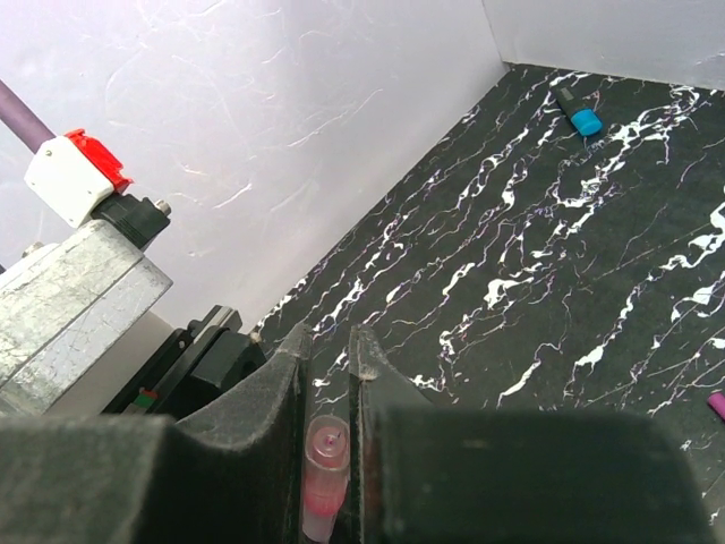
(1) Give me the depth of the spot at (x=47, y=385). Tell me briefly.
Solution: About 3.8 inches.
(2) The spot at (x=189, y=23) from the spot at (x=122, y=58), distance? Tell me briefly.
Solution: About 3.2 inches.
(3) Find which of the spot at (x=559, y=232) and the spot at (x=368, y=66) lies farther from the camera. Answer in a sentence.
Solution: The spot at (x=368, y=66) is farther.
